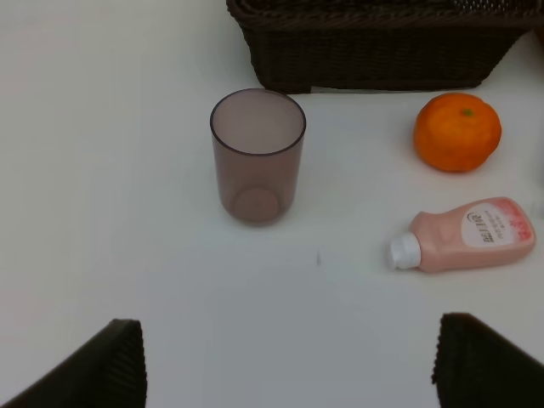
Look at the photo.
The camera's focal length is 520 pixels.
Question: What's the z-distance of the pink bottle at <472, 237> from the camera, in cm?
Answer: About 40 centimeters

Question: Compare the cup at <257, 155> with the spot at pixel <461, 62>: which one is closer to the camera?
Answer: The cup at <257, 155>

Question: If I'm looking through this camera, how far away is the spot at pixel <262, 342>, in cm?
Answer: About 38 centimeters

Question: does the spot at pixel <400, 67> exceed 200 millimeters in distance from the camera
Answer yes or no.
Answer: Yes

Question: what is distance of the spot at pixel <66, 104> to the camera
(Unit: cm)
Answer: About 52 centimeters

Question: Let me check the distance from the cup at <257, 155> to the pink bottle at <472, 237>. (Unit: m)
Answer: About 0.18 meters

